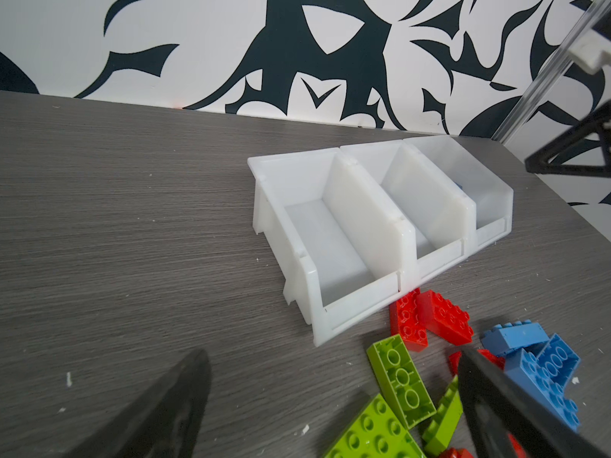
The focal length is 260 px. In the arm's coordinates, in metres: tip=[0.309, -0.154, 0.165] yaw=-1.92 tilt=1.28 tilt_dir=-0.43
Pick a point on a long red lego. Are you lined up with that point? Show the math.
Long red lego: pixel (445, 320)
Going straight down, the gripper lands at: (275, 440)
Gap right in the picture ≈ 0.164 m
Gap up in the picture ≈ 0.094 m
Picture right, in the arm's axes = (cos(yaw), sin(yaw)) = (cos(-1.92), sin(-1.92)) = (-0.342, -0.940)
Picture up, in the arm's axes = (-sin(yaw), cos(yaw)) = (0.940, -0.342)
Move = gap right × picture right + gap up × picture up = 0.164 × (-0.342, -0.940) + 0.094 × (0.940, -0.342) = (0.032, -0.186) m
New position = tip + move = (0.309, -0.154) + (0.032, -0.186) = (0.341, -0.340) m
Length of the move = √(0.032² + (-0.186)²) = 0.189 m
Lined up (within 0.02 m)? 0.189 ≥ 0.02, so no
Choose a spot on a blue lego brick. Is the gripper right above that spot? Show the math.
Blue lego brick: pixel (508, 336)
Going straight down, the gripper lands at: (275, 440)
Gap right in the picture ≈ 0.237 m
Gap up in the picture ≈ 0.083 m
Picture right, in the arm's axes = (cos(yaw), sin(yaw)) = (cos(-1.92), sin(-1.92)) = (-0.342, -0.940)
Picture up, in the arm's axes = (-sin(yaw), cos(yaw)) = (0.940, -0.342)
Move = gap right × picture right + gap up × picture up = 0.237 × (-0.342, -0.940) + 0.083 × (0.940, -0.342) = (-0.003, -0.251) m
New position = tip + move = (0.309, -0.154) + (-0.003, -0.251) = (0.306, -0.405) m
Length of the move = √((-0.003)² + (-0.251)²) = 0.251 m
Lined up (within 0.02 m)? 0.251 ≥ 0.02, so no
